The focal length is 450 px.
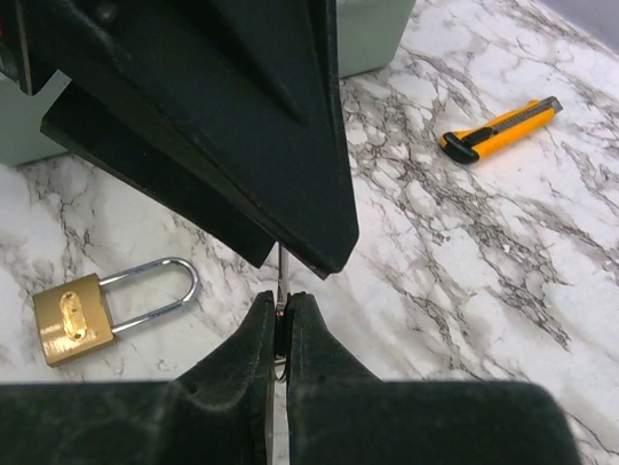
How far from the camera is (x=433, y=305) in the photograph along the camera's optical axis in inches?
13.60

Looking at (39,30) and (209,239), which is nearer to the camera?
(39,30)

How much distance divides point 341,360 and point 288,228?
0.103ft

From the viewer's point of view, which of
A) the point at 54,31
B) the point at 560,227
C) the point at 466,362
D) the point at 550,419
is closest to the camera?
the point at 550,419

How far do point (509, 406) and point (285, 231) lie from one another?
0.072 meters

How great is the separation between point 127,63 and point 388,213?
0.333 m

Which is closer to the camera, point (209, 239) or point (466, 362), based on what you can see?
point (466, 362)

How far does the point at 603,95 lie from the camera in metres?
0.492

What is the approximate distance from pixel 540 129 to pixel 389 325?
27.6 cm

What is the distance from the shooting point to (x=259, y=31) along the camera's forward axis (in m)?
0.090

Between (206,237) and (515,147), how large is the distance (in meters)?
0.309

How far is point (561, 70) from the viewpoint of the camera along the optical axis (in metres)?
0.512

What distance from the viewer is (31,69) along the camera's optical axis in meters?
0.094

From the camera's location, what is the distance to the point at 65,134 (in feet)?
0.420

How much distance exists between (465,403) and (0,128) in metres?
0.414

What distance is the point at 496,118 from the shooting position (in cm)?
44.0

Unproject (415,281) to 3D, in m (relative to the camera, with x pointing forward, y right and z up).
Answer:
(0.356, 0.085, -0.039)

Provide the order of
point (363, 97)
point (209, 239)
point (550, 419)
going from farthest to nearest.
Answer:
1. point (363, 97)
2. point (209, 239)
3. point (550, 419)

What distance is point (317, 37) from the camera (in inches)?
4.00

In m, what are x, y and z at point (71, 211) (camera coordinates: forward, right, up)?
(0.375, -0.200, 0.018)

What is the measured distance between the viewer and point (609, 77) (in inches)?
20.10

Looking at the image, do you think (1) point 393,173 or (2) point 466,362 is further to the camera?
(1) point 393,173

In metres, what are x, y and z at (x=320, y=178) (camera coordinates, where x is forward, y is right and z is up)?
(0.106, 0.003, 0.013)
